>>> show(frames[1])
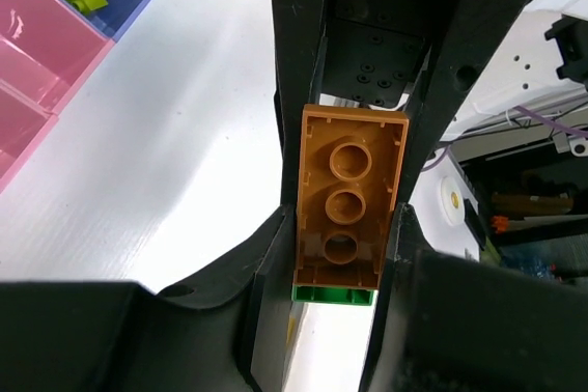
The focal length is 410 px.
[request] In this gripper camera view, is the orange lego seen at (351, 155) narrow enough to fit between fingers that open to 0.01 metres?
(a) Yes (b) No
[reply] (b) No
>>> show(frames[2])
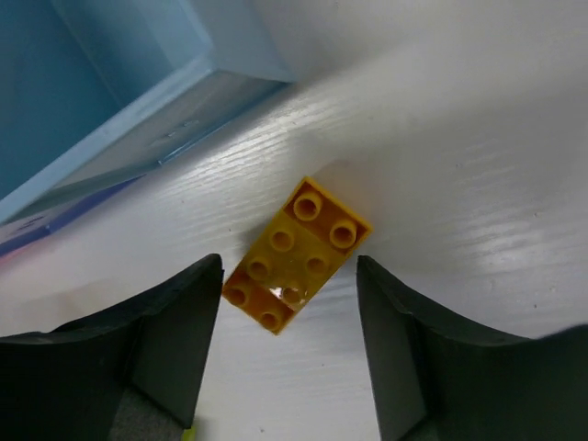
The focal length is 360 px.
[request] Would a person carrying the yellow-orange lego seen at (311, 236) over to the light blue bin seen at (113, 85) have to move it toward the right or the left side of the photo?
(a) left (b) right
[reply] (a) left
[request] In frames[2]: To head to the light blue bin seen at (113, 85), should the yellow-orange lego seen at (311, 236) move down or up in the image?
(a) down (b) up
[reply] (b) up
